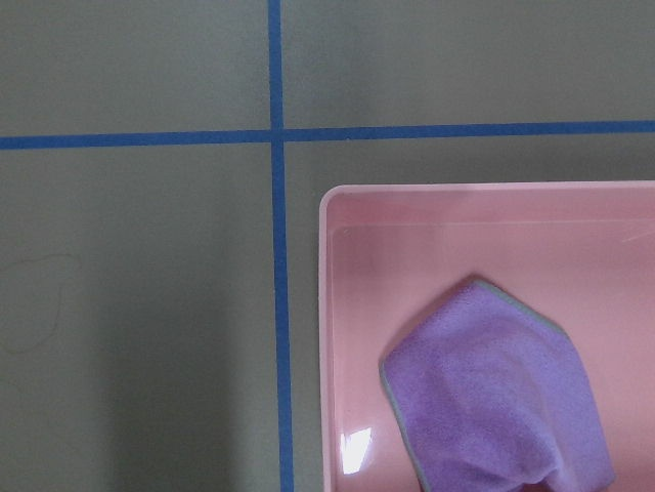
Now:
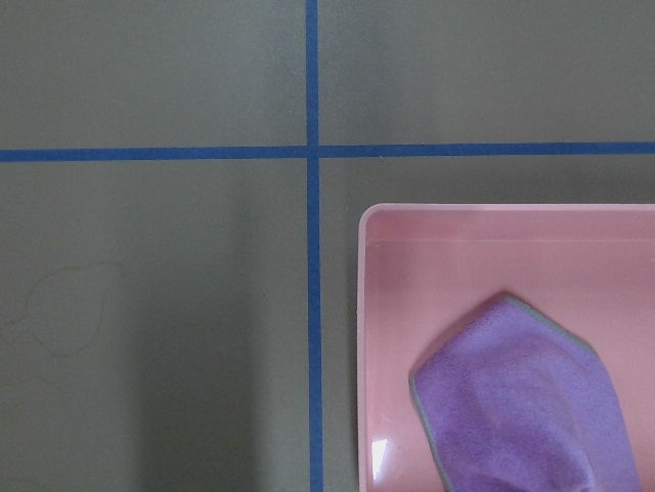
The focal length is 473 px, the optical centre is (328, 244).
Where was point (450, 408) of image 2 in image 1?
[421, 394]
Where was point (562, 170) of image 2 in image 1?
[531, 151]
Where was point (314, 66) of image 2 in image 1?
[277, 47]
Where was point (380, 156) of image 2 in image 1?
[346, 139]
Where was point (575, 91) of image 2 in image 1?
[543, 71]
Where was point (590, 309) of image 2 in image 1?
[560, 290]
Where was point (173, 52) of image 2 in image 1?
[130, 34]
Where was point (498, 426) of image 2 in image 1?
[469, 411]
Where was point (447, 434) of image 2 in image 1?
[418, 420]
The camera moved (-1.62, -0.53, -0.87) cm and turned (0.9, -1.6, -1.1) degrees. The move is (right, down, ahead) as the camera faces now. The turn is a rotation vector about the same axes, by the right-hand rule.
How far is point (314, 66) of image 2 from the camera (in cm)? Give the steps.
Match in image 1: (277, 47)
Lens distortion: small
Corrected for the turn = (277, 47) rotated by (-0.9, 1.6, 1.1) degrees = (294, 55)
Parallax in x = 294 - 314 = -20 px
Pixels from centre = 294 - 328 = -34 px
Depth = (focal length * move right - pixels from centre * move ahead) / parallax = (473 * (-1.62) - (-34) * (-0.87)) / (-20) = (-766.26 - 29.58) / (-20) = -795.84 / (-20) = 39.8 cm
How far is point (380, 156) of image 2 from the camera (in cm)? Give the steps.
Match in image 1: (346, 139)
Lens distortion: small
Corrected for the turn = (346, 139) rotated by (-0.9, 1.6, 1.1) degrees = (361, 147)
Parallax in x = 361 - 380 = -19 px
Pixels from centre = 361 - 328 = 33 px
Depth = (focal length * move right - pixels from centre * move ahead) / parallax = (473 * (-1.62) - 33 * (-0.87)) / (-19) = (-766.26 - (-28.71)) / (-19) = -737.55 / (-19) = 38.8 cm
